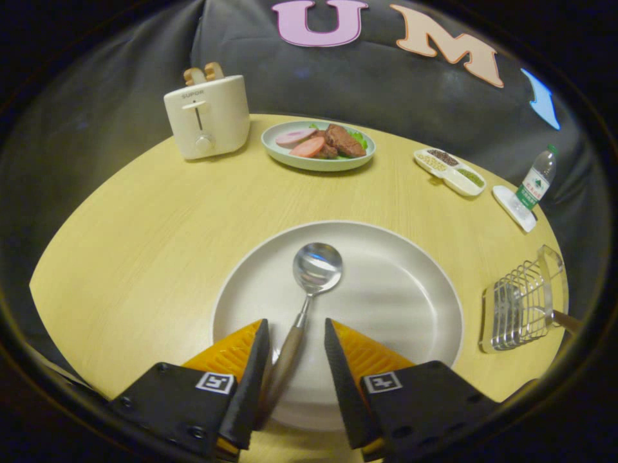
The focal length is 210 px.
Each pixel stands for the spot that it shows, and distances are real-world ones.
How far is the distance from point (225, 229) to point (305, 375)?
0.651 ft

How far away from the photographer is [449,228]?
26.4cm

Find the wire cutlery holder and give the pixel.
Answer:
(520, 308)

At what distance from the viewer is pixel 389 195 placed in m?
0.303

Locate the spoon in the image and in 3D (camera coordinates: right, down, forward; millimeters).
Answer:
[309, 289], at (0, 58, 176)

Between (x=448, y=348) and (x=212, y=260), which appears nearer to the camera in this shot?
(x=448, y=348)

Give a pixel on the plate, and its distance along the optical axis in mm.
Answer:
(395, 302), 178 mm

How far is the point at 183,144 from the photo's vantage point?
314mm

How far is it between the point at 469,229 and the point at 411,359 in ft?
0.815

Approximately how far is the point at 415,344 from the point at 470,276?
139 millimetres

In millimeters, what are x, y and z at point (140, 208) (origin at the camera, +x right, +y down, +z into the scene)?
(-271, -47, 258)

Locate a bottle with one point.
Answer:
[537, 177]

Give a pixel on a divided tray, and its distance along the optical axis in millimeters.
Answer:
(449,171), 351 millimeters

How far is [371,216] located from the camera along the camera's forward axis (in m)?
0.269

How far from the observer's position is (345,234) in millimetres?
222

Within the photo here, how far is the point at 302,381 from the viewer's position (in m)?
0.123

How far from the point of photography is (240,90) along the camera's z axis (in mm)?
298

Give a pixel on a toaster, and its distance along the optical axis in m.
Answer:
[206, 116], 0.276 m

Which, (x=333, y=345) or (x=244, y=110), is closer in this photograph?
(x=333, y=345)

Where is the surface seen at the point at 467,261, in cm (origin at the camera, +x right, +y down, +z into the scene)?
(21.5, 4.3, 22.5)

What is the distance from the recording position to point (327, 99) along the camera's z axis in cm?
53.6

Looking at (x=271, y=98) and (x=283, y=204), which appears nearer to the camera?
(x=283, y=204)

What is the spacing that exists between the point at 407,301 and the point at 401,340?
44 mm
